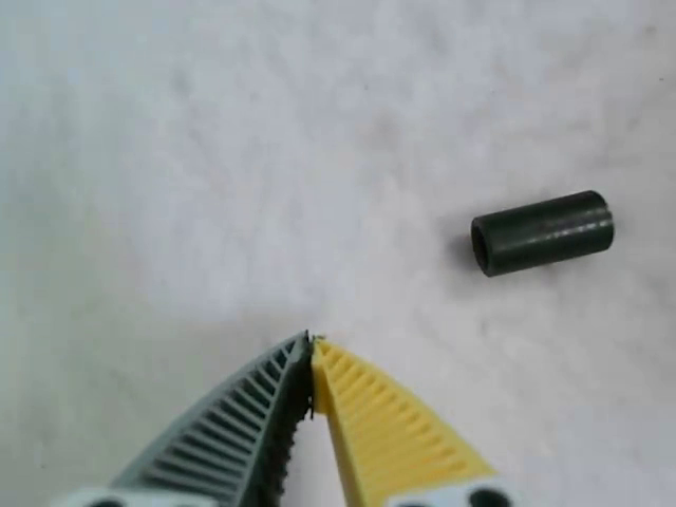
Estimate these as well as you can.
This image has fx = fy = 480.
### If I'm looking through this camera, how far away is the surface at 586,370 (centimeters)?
14 centimeters

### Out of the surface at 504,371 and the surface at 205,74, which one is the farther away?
the surface at 205,74

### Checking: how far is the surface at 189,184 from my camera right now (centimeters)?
16 centimeters

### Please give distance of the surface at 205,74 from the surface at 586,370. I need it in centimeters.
15 centimeters

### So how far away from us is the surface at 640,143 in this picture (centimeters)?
15 centimeters

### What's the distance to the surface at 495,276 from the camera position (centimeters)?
14 centimeters

